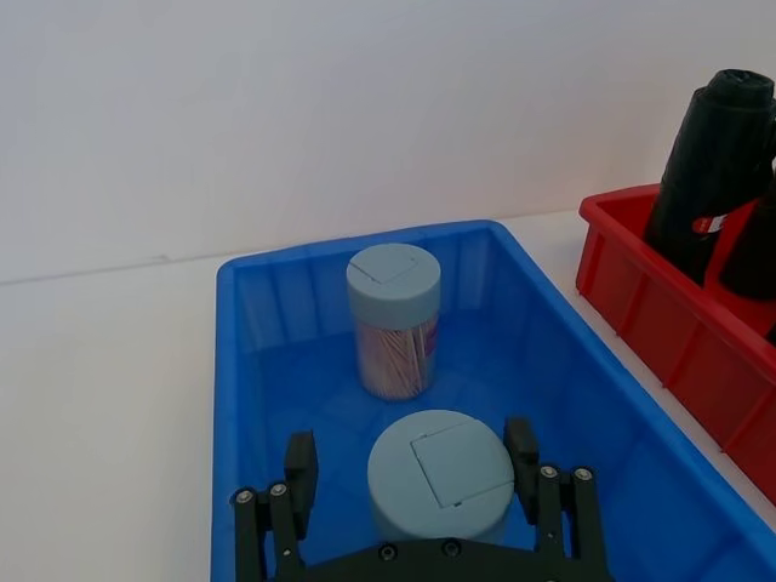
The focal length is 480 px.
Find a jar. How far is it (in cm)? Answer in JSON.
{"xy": [394, 278], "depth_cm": 23.4}
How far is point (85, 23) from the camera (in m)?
0.282
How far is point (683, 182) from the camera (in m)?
0.256
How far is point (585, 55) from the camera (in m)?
0.369
